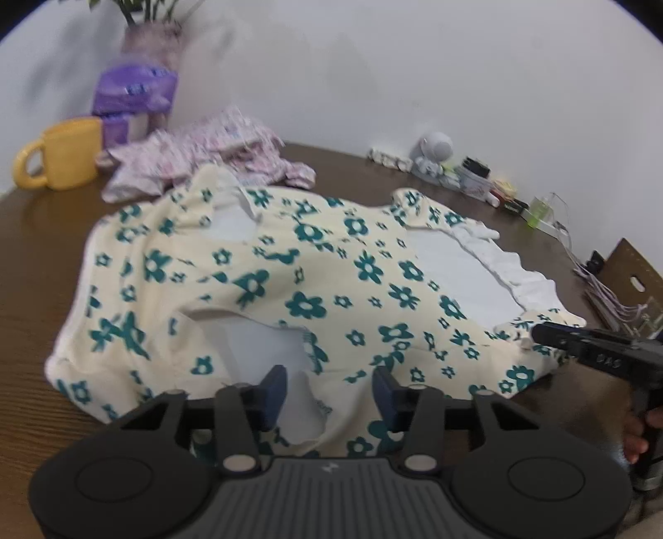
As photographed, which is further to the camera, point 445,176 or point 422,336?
point 445,176

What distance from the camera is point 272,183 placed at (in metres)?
0.411

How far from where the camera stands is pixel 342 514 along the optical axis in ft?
0.151

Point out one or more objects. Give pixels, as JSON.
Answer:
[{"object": "yellow mug", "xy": [62, 153]}, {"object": "brown table", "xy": [45, 248]}, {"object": "crumpled pink patterned garment", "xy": [206, 157]}]

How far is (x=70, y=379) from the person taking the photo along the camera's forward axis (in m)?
0.119

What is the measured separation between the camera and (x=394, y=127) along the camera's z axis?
67.4 cm

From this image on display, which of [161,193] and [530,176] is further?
[530,176]

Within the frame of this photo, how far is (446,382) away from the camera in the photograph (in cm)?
21.2

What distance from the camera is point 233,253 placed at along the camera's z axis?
0.809 feet

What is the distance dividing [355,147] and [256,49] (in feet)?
1.122

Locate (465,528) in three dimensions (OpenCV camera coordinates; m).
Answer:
(0.024, 0.040, 0.040)

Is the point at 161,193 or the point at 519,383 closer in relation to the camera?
the point at 519,383

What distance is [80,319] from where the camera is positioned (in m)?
0.155

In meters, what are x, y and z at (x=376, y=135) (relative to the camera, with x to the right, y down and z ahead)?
(0.111, -0.410, 0.683)

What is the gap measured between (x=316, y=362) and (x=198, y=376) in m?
0.073

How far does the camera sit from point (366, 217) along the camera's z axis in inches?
14.47

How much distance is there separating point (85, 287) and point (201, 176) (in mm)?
158

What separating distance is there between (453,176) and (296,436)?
787 millimetres
